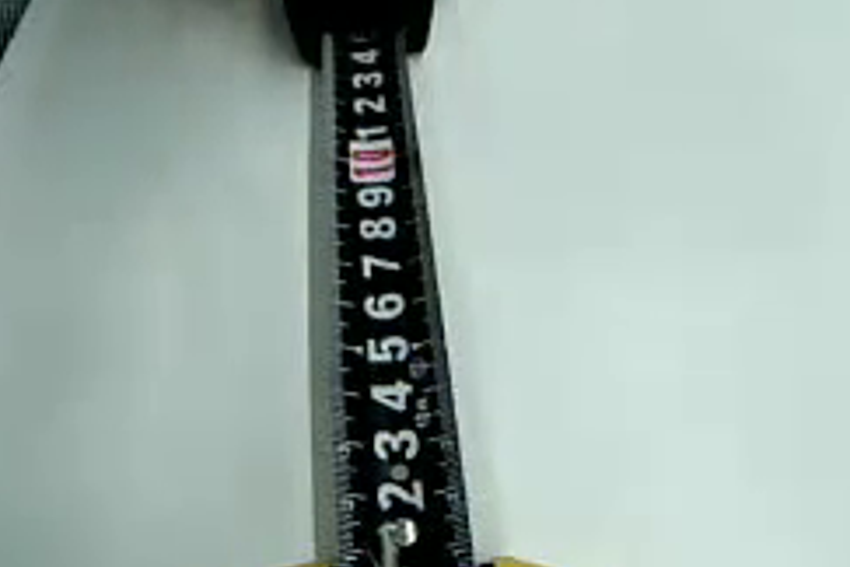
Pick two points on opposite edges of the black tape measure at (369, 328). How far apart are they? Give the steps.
True size ≈ 2.2 cm
Endpoints: (329, 331), (438, 325)
Size in the image = √((438 − 329)² + (331 − 325)²) = 109 px
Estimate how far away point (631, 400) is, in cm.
14.9
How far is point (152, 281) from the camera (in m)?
0.171
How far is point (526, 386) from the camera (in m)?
0.152
